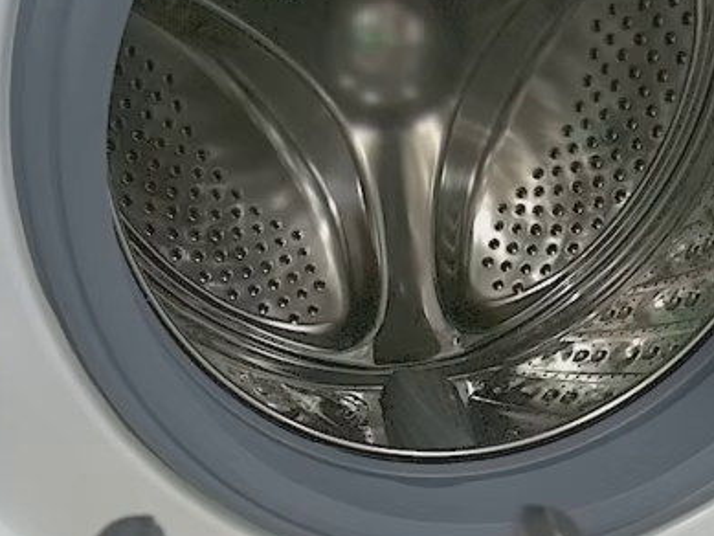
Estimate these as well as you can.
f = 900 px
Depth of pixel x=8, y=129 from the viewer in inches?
10.8 inches
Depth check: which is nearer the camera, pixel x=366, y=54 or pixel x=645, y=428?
Pixel x=645, y=428
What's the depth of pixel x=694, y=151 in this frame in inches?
25.7 inches
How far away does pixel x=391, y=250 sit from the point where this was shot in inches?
27.0 inches
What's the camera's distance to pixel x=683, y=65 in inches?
25.1 inches
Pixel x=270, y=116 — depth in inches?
24.8 inches
